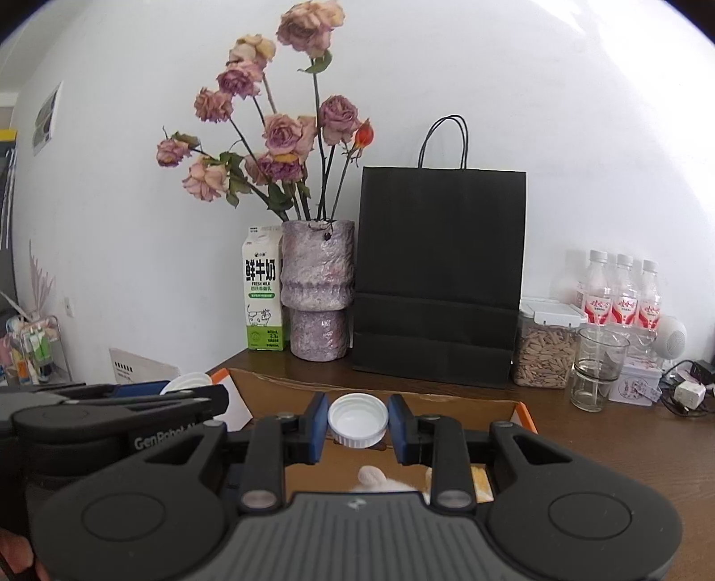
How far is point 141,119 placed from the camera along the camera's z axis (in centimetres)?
69.9

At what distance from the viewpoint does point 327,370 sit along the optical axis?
55.6cm

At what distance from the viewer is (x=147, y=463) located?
0.061 meters

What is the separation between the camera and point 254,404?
1.232 ft

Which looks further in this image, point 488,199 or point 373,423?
point 488,199

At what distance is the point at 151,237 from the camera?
0.785m

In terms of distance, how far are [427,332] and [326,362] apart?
191 mm

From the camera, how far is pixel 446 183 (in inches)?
17.81

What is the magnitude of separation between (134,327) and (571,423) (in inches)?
45.68

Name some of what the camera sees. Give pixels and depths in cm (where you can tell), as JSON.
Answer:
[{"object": "empty glass tumbler", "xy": [595, 368]}, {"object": "smaller white ribbed plastic cap", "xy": [358, 420], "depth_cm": 12.6}, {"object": "black paper carrier bag", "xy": [439, 277], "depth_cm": 48.3}, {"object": "green-and-white milk carton", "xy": [263, 291], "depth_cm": 59.5}]

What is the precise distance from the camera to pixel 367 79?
1.703ft

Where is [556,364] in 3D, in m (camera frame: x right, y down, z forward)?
(0.312, 0.065, 0.455)

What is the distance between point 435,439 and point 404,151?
0.575m

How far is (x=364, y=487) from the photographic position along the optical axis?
0.183 m

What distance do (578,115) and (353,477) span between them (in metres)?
0.682

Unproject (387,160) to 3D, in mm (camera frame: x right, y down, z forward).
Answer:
(53, -296, 556)

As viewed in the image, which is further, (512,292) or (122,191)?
(122,191)

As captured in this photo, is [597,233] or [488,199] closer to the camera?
[488,199]
